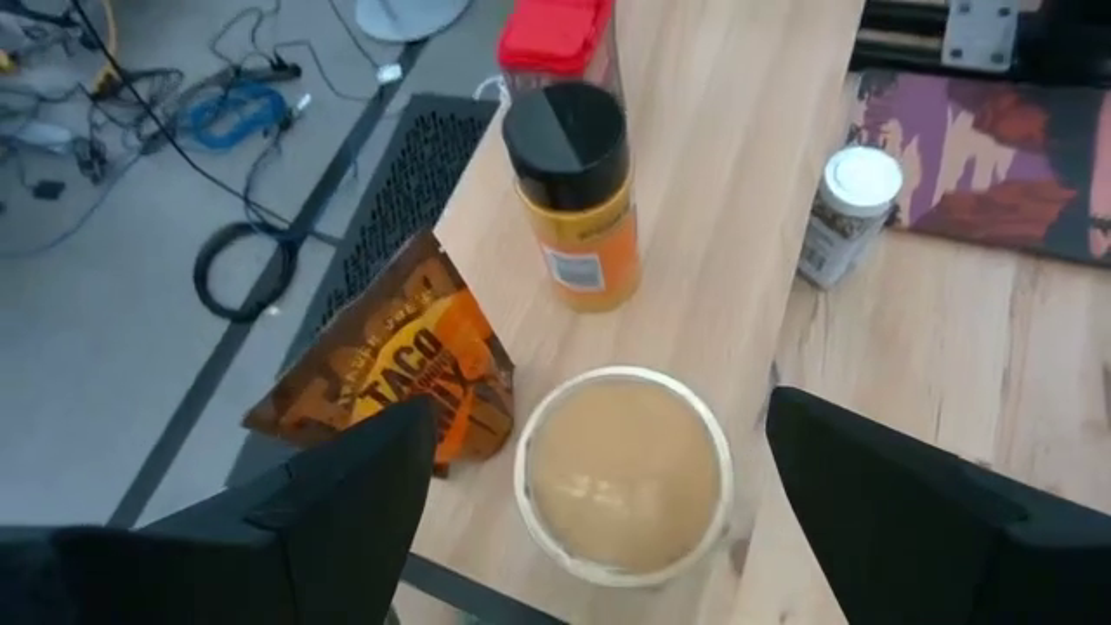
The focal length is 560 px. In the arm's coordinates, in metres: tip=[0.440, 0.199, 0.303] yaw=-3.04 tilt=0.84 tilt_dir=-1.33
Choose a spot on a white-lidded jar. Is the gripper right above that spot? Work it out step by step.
White-lidded jar: at (620, 469)
Going straight down, the gripper lands at: (625, 468)
Error right in the picture: about -0.002 m
Error up in the picture: about 0.000 m
Picture right, in the arm's axes = (cos(yaw), sin(yaw)) = (cos(-3.04), sin(-3.04)) = (-0.995, -0.101)
Picture up, in the arm's axes = (-sin(yaw), cos(yaw)) = (0.101, -0.995)
Move = error right * picture right + error up * picture up = -0.002 * (-0.995, -0.101) + 0.000 * (0.101, -0.995) = (0.002, 0.000) m
Goal = tip + move = (0.440, 0.199) + (0.002, 0.000) = (0.442, 0.199) m
Distance to move = sqrt(0.002^2 + 0.000^2) = 0.002 m
Lined up (within 0.02 m)? 0.002 < 0.02, so yes
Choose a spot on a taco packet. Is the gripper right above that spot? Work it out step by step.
Taco packet: at (391, 363)
Going straight down, the gripper lands at: (625, 468)
Error right in the picture: about -0.083 m
Error up in the picture: about 0.046 m
Picture right, in the arm's axes = (cos(yaw), sin(yaw)) = (cos(-3.04), sin(-3.04)) = (-0.995, -0.101)
Picture up, in the arm's axes = (-sin(yaw), cos(yaw)) = (0.101, -0.995)
Move = error right * picture right + error up * picture up = -0.083 * (-0.995, -0.101) + 0.046 * (0.101, -0.995) = (0.087, -0.037) m
Goal = tip + move = (0.440, 0.199) + (0.087, -0.037) = (0.527, 0.162) m
Distance to move = sqrt(0.087^2 + (-0.037)^2) = 0.095 m
Lined up (within 0.02 m)? 0.095 >= 0.02, so no
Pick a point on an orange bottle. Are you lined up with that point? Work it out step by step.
Orange bottle: at (573, 198)
Going straight down, the gripper lands at: (625, 468)
Error right in the picture: about -0.014 m
Error up in the picture: about 0.099 m
Picture right, in the arm's axes = (cos(yaw), sin(yaw)) = (cos(-3.04), sin(-3.04)) = (-0.995, -0.101)
Picture up, in the arm's axes = (-sin(yaw), cos(yaw)) = (0.101, -0.995)
Move = error right * picture right + error up * picture up = -0.014 * (-0.995, -0.101) + 0.099 * (0.101, -0.995) = (0.024, -0.097) m
Goal = tip + move = (0.440, 0.199) + (0.024, -0.097) = (0.464, 0.102) m
Distance to move = sqrt(0.024^2 + (-0.097)^2) = 0.100 m
Lined up (within 0.02 m)? 0.100 >= 0.02, so no
